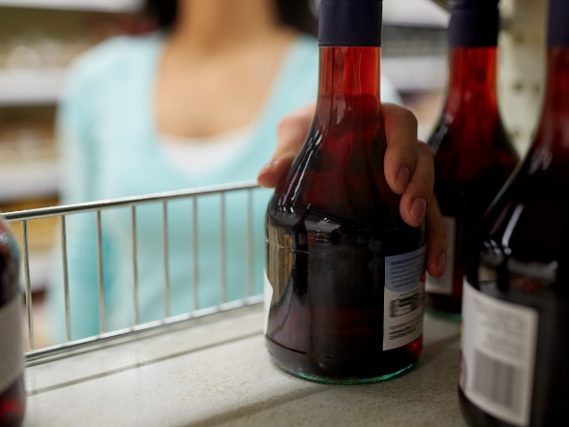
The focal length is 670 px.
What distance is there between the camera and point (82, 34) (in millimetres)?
2215

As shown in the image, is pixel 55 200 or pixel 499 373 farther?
pixel 55 200

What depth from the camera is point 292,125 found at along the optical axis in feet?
1.78

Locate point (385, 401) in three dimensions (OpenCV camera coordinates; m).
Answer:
(0.06, 0.11, 0.41)

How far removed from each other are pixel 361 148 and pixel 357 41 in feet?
0.24

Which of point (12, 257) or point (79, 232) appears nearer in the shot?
point (12, 257)

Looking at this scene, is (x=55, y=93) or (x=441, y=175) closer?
(x=441, y=175)

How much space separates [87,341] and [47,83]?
5.48ft

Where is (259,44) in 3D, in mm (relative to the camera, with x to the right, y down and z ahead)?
(-50, -343, 1352)

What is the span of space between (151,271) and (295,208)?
27.8 inches

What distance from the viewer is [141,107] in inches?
49.8

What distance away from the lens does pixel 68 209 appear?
17.2 inches

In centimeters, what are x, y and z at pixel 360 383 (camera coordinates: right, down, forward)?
(5, 11, 43)

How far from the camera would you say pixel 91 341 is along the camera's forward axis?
48cm

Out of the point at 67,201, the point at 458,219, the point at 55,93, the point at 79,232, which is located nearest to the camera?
the point at 458,219

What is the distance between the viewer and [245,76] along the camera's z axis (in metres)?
1.32

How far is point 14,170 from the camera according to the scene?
1.98 m

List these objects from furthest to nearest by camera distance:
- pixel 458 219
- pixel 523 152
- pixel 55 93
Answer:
pixel 55 93 > pixel 523 152 > pixel 458 219

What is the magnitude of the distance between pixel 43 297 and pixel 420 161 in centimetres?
207

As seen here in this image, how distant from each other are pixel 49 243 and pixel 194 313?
1.61 m

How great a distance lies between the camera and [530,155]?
359 mm

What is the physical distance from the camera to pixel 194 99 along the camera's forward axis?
1288 millimetres

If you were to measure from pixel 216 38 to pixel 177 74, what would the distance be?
4.2 inches
